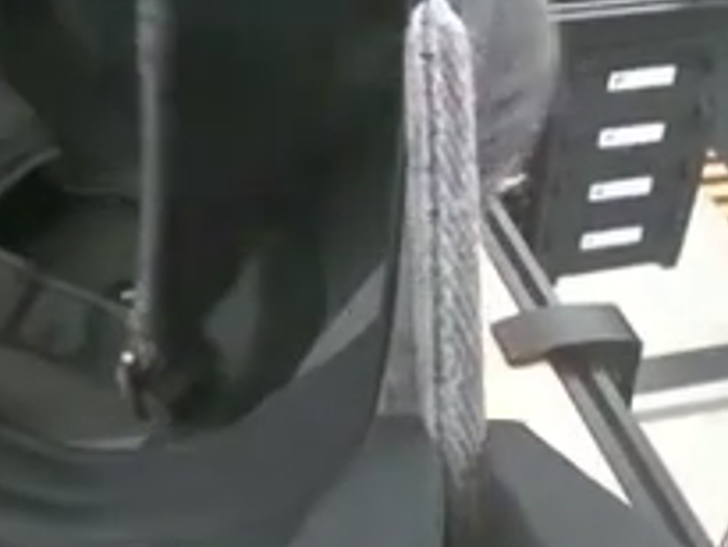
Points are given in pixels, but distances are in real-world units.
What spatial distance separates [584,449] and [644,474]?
0.03 meters

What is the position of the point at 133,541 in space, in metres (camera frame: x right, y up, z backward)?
(-0.031, -0.036, -0.154)

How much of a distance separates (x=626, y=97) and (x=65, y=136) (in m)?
0.60

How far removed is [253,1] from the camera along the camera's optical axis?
0.14 m

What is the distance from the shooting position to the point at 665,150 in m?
0.78

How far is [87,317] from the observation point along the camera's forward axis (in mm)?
186

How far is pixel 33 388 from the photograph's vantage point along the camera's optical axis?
7.10 inches

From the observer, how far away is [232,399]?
163 millimetres

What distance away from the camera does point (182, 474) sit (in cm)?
15.7

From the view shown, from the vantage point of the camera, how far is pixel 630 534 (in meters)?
0.08

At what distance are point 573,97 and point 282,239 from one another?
0.60 meters

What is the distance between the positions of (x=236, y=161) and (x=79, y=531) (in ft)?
0.18

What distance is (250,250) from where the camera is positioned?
0.16 meters

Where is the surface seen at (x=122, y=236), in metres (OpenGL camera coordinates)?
(-0.040, 0.006, -0.193)

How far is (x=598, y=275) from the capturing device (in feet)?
2.71

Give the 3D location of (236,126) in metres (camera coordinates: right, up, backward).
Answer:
(-0.016, 0.019, -0.147)
